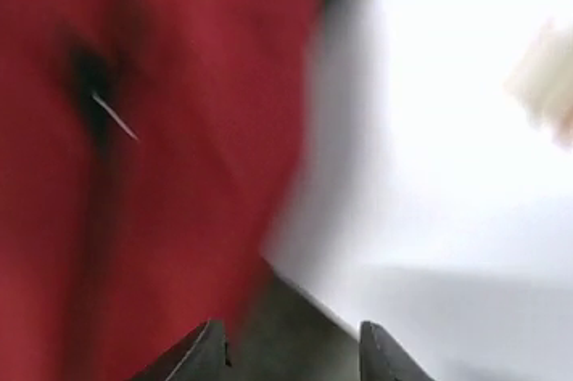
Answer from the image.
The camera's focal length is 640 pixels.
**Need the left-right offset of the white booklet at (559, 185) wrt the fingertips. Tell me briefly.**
7.8 centimetres to the right, roughly.

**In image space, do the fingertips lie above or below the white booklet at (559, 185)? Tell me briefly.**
The fingertips appear below the white booklet at (559, 185) in the image.

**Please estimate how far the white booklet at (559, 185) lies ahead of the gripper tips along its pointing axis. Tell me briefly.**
It's 5.5 centimetres.

